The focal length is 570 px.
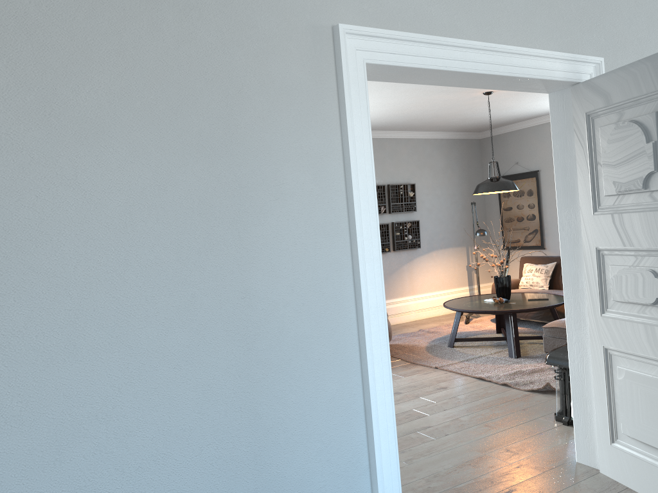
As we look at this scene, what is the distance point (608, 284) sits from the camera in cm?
289

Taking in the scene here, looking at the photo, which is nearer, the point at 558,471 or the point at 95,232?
the point at 95,232

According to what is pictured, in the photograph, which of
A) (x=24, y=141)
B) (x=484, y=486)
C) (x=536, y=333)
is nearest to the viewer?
(x=24, y=141)

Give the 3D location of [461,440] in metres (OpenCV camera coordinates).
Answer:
(0.85, 1.27, 3.65)

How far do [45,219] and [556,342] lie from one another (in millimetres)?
4481

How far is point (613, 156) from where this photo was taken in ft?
9.00

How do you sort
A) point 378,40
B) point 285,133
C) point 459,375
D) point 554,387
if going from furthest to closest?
point 459,375 → point 554,387 → point 378,40 → point 285,133

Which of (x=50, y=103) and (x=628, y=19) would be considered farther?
(x=628, y=19)

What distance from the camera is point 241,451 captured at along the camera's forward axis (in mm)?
1971

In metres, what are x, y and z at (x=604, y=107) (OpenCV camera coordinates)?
(1.35, -0.66, 2.79)

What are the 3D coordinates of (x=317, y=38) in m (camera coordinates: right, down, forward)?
(-0.05, -0.78, 2.16)

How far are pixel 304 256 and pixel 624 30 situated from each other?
2.38 m

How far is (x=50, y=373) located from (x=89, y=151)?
2.21ft

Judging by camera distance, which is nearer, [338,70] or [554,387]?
[338,70]

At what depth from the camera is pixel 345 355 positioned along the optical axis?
219 centimetres

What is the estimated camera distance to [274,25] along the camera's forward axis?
2.07 metres

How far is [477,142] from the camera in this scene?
9025 mm

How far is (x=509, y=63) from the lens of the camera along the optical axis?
267 cm

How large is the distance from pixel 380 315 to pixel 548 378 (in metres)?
3.09

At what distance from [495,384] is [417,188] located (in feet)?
13.5

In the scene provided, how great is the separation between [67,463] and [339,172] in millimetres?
1338

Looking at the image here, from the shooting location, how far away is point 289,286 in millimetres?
2079

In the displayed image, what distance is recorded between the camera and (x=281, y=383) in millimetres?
2054
